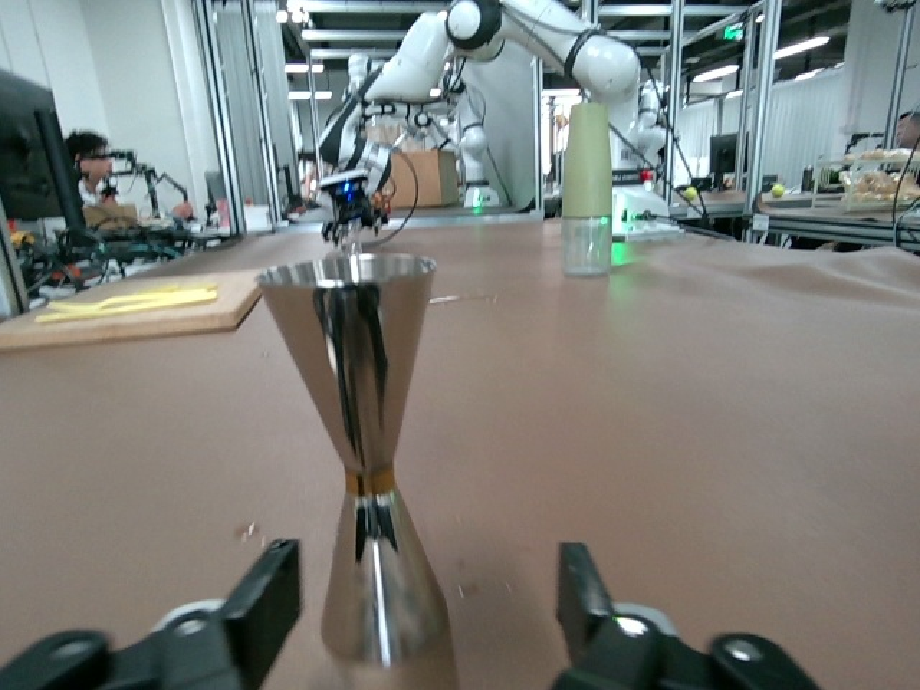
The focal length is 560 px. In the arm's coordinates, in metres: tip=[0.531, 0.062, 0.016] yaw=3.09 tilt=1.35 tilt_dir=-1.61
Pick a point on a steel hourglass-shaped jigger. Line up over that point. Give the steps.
Steel hourglass-shaped jigger: at (360, 433)
Spot straight below the gripper: (429, 561)
Offset right in the picture ≈ -0.014 m
Offset up in the picture ≈ -0.006 m (measured parallel to the ground, though from here the point appears above the landing spot)
Picture right, in the arm's axes = (cos(yaw), sin(yaw)) = (cos(3.09), sin(3.09)) = (-0.999, 0.052)
Picture up, in the arm's axes = (-sin(yaw), cos(yaw)) = (-0.052, -0.999)
Move = offset right × picture right + offset up × picture up = -0.014 × (-0.999, 0.052) + (-0.006) × (-0.052, -0.999) = (0.014, 0.005) m
New position = tip + move = (0.531, 0.062) + (0.014, 0.005) = (0.545, 0.067) m
Distance to move = √(0.014² + 0.005²) = 0.015 m
Lined up before moving (within 0.02 m)? 0.015 < 0.02, so yes
